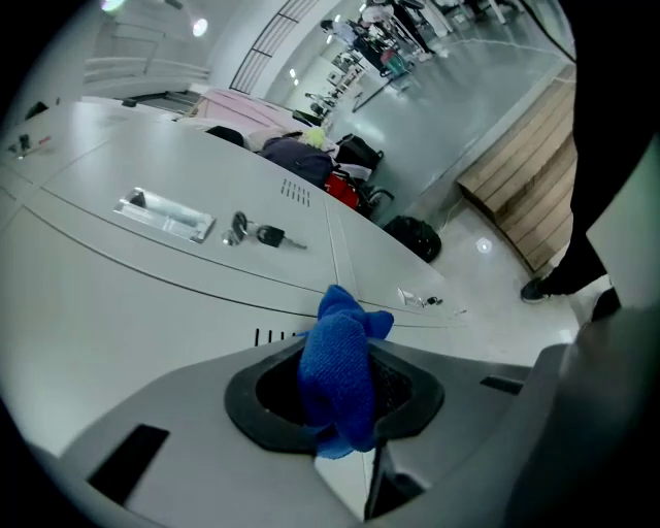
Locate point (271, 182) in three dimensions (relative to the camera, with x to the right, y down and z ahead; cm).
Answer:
(-10.7, -14.6, 25.8)

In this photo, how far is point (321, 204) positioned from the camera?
32.4 centimetres

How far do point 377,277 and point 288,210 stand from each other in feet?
0.67

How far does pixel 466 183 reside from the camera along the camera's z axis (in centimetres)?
75.5

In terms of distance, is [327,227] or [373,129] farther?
[373,129]

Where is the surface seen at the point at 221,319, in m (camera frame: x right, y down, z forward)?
(-0.085, 0.045, 0.103)

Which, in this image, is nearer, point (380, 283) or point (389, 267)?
point (380, 283)

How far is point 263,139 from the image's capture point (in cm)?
66.1

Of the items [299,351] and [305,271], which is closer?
[299,351]

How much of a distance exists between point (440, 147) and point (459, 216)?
0.51m

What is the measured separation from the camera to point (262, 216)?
19.5 cm

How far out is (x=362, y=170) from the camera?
136.5 centimetres

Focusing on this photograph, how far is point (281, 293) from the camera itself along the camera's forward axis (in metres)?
0.15

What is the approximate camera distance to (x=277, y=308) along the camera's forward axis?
0.458 ft

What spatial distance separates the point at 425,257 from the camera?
981 mm

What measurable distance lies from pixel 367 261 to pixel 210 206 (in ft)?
0.90

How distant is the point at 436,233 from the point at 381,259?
1.00m

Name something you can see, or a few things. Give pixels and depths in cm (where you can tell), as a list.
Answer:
- cloth (339, 372): 7.1 cm
- handle (166, 211)
- door (156, 300)
